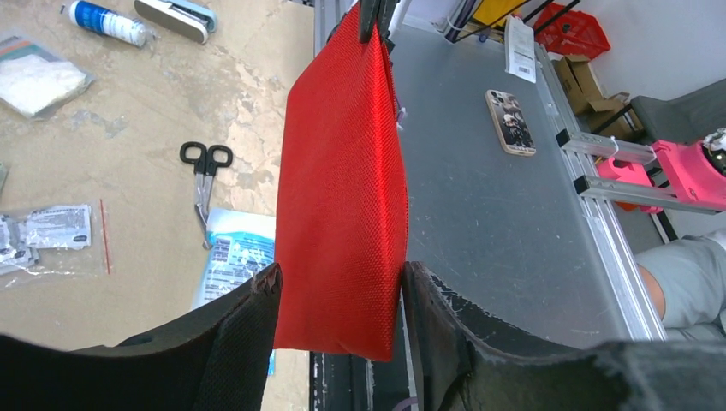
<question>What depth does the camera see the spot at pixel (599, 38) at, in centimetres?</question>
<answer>about 262.3 centimetres</answer>
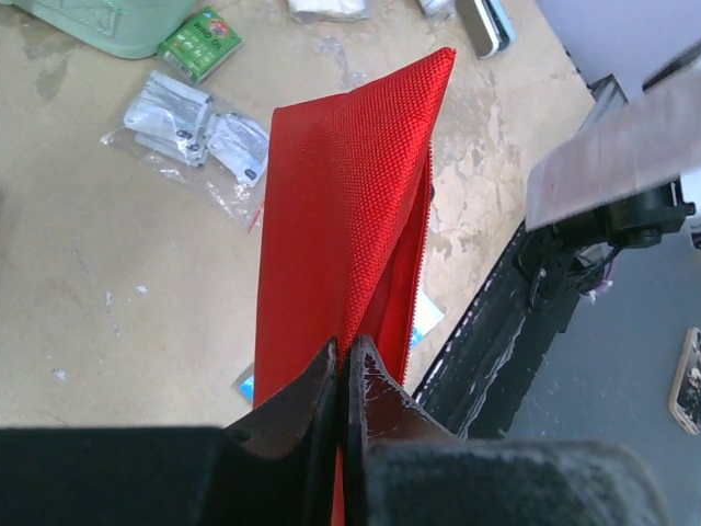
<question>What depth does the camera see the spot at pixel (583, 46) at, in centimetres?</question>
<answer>about 68.6 centimetres</answer>
